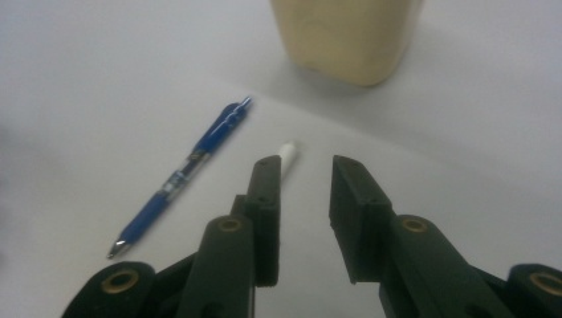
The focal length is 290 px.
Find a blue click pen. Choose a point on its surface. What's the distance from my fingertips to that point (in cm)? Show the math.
Where the fingertips would meet: pixel (303, 175), depth: about 11.2 cm
Blue click pen: pixel (232, 115), depth: about 21.3 cm
Forward = object depth - fingertip depth = 21.3 - 11.2 = 10.1 cm
Right of the fingertips: about -4.4 cm
Down from the fingertips: about -3.8 cm
Straight-line distance = sqrt(forward^2 + right^2 + down^2) = sqrt(10.1^2 + (-4.4)^2 + (-3.8)^2) = 11.7 cm
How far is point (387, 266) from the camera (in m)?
0.07
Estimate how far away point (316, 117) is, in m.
0.21
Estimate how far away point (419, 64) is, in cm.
20.9
